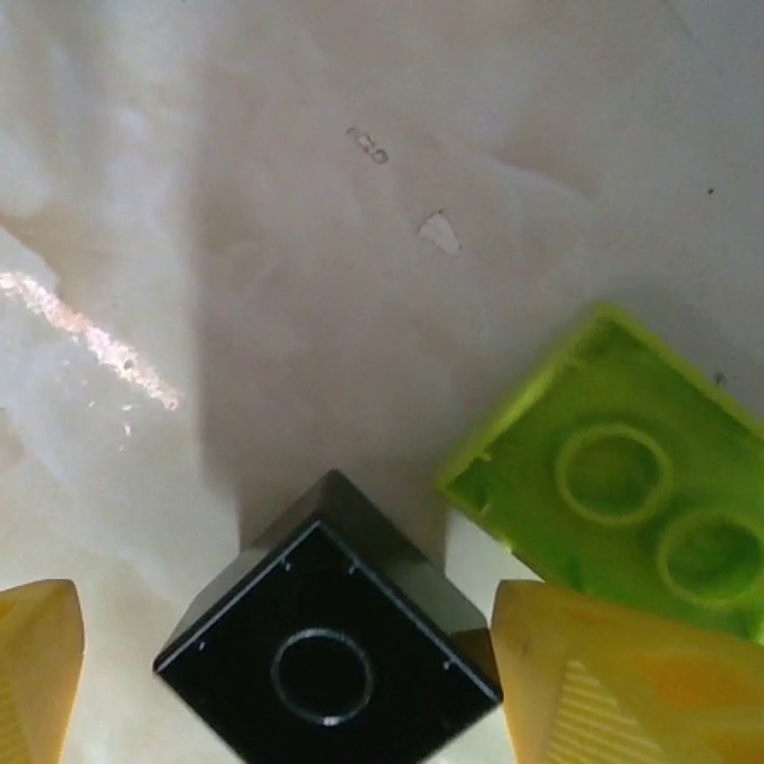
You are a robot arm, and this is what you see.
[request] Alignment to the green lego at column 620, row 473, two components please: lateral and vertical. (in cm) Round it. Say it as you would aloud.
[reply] Right by four centimetres and up by two centimetres.
